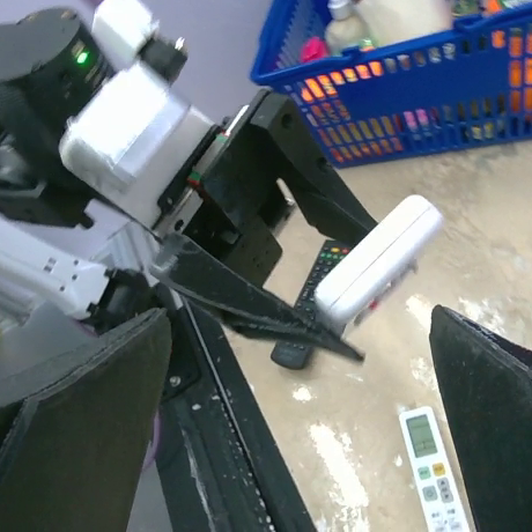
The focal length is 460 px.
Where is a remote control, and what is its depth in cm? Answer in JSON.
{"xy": [444, 511], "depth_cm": 39.9}
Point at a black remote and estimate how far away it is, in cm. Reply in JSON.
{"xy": [289, 355], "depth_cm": 54.1}
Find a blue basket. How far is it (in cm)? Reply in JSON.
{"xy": [495, 80], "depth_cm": 50.6}
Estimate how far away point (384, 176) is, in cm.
66.1
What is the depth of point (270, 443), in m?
0.523
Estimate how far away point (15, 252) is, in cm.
48.2
